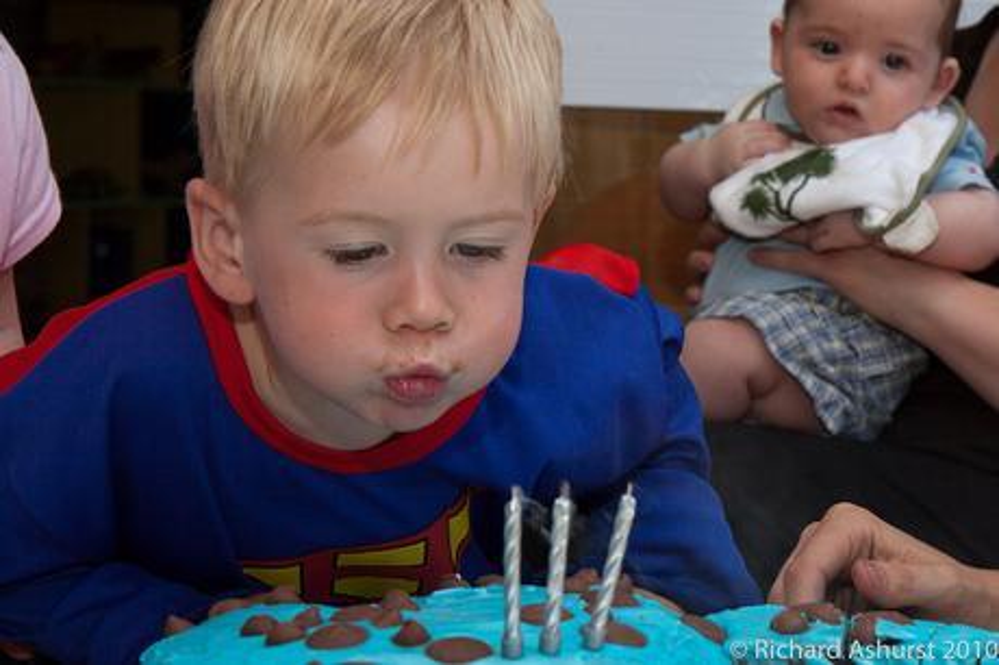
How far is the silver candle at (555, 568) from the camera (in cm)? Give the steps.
Opposite edges: (564, 482), (549, 655)
Physical span ≈ 5.5 cm
Span in the image = √((564 - 549)² + (655 - 482)²) = 174 px
Focal length ≈ 2430 px
Distance = focal length × physical span / span in the image = 2430 × 5.5 / 174 = 76.8 cm
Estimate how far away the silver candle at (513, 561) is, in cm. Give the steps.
Opposite edges: (514, 486), (511, 659)
Physical span ≈ 5.5 cm
Span in the image = √((514 - 511)² + (659 - 486)²) = 173 px
Distance = focal length × physical span / span in the image = 2430 × 5.5 / 173 = 77.3 cm
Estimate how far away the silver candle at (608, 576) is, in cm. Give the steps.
Opposite edges: (633, 485), (590, 649)
Physical span ≈ 5.4 cm
Span in the image = √((633 - 590)² + (649 - 485)²) = 170 px
Distance = focal length × physical span / span in the image = 2430 × 5.4 / 170 = 77.2 cm
